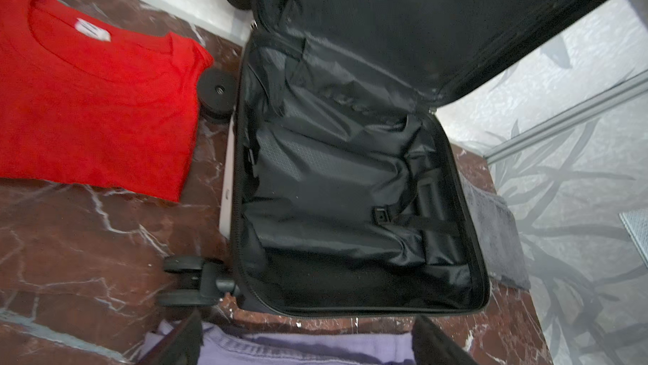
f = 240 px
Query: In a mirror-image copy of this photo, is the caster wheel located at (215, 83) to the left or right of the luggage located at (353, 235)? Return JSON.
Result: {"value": "right"}
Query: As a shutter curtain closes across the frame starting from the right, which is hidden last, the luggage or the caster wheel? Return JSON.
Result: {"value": "the caster wheel"}
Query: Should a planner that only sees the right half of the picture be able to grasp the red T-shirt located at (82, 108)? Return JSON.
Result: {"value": "no"}
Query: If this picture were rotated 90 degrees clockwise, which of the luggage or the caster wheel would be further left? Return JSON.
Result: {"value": "the luggage"}
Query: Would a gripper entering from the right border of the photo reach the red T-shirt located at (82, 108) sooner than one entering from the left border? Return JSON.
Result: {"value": "no"}
